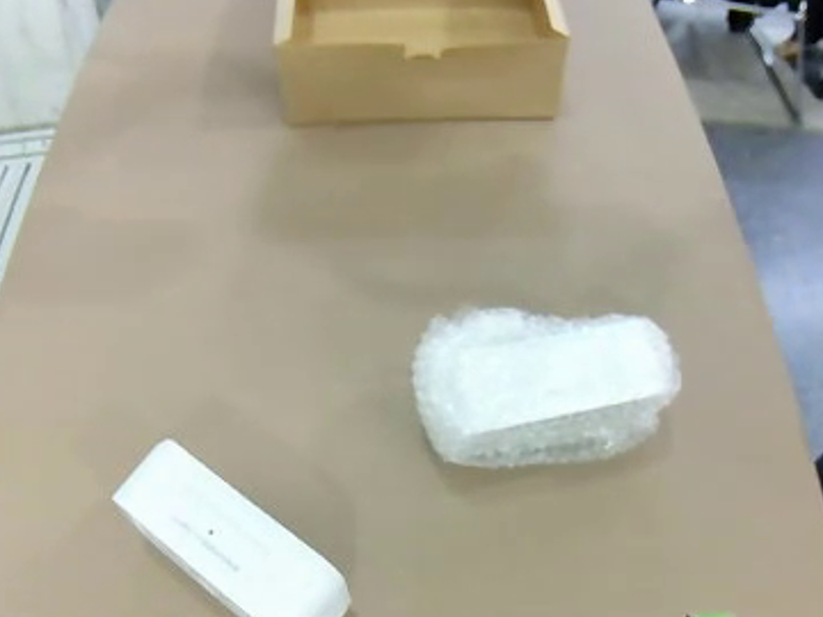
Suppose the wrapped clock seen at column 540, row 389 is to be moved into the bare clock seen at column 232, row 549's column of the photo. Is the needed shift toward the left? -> yes
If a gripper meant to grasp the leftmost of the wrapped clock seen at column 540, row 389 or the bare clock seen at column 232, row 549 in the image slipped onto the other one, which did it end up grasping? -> the wrapped clock
